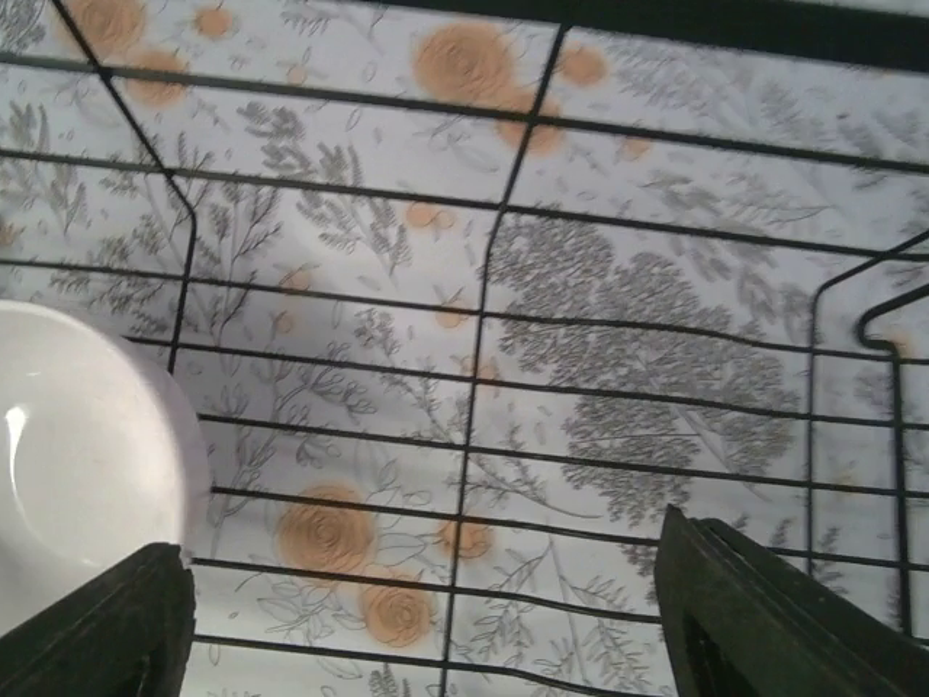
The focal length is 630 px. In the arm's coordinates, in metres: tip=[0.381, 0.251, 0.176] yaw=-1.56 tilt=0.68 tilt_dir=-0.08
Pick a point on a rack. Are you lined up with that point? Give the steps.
Rack: at (810, 32)
Spot straight below the gripper: (397, 531)
Error right in the image ≈ 0.081 m
Error up in the image ≈ 0.105 m
Image right, in the arm's axes = (cos(yaw), sin(yaw)) = (cos(-1.56), sin(-1.56)) = (0.011, -1.000)
Image up, in the arm's axes = (-sin(yaw), cos(yaw)) = (1.000, 0.011)
Move = error right × image right + error up × image up = 0.081 × (0.011, -1.000) + 0.105 × (1.000, 0.011) = (0.106, -0.080) m
Target = tip + move = (0.381, 0.251) + (0.106, -0.080) = (0.487, 0.171) m
Length of the move = √(0.106² + (-0.080)²) = 0.133 m
Lined up (within 0.02 m)? 0.133 ≥ 0.02, so no
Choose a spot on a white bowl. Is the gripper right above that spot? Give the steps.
White bowl: at (15, 465)
Spot straight below the gripper: (397, 531)
Error right in the image ≈ -0.137 m
Error up in the image ≈ 0.023 m
Image right, in the arm's axes = (cos(yaw), sin(yaw)) = (cos(-1.56), sin(-1.56)) = (0.011, -1.000)
Image up, in the arm's axes = (-sin(yaw), cos(yaw)) = (1.000, 0.011)
Move = error right × image right + error up × image up = -0.137 × (0.011, -1.000) + 0.023 × (1.000, 0.011) = (0.021, 0.137) m
Target = tip + move = (0.381, 0.251) + (0.021, 0.137) = (0.402, 0.388) m
Length of the move = √(0.021² + 0.137²) = 0.139 m
Lined up (within 0.02 m)? 0.139 ≥ 0.02, so no
